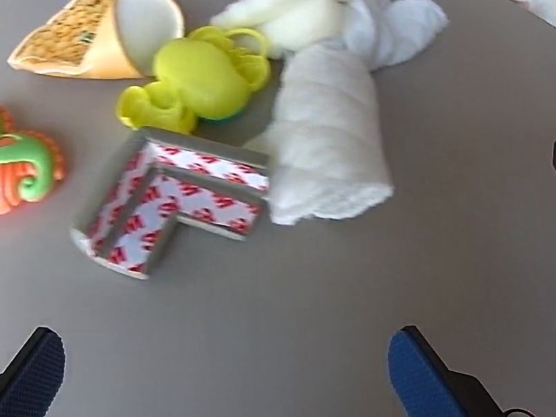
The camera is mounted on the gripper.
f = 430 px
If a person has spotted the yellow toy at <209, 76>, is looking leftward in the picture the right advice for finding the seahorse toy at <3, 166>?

yes

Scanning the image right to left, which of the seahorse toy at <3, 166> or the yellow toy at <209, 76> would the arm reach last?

the seahorse toy

